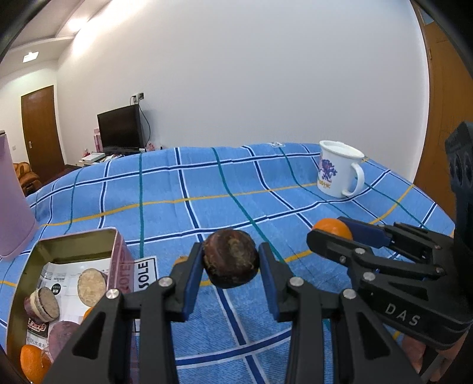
- Please provide the camera-relative position of the white mug as an (x, y, z) triple in metres, using the convention x right, y down, z forward.
= (0.198, -0.066, 0.285)
